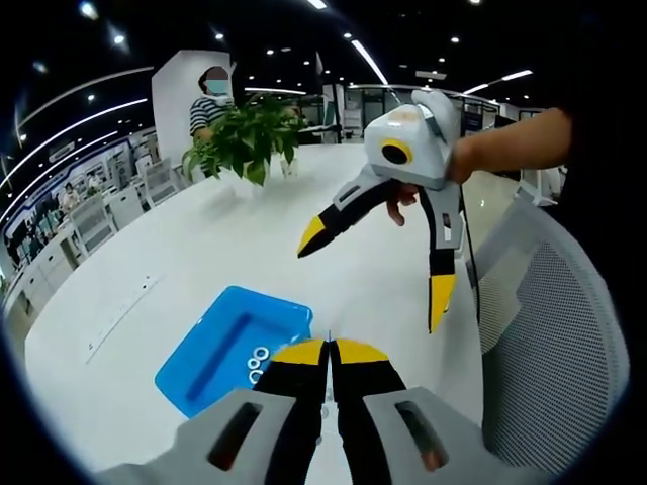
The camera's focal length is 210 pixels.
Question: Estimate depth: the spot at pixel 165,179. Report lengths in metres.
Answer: ~2.04 m.

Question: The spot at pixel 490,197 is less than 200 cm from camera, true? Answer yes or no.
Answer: No.

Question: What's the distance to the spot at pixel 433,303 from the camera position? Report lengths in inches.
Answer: ~6 in.

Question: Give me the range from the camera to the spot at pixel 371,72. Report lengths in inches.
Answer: ~164 in.

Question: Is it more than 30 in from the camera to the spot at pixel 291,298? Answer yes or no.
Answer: No.

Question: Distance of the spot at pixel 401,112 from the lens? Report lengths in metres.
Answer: ~0.15 m.

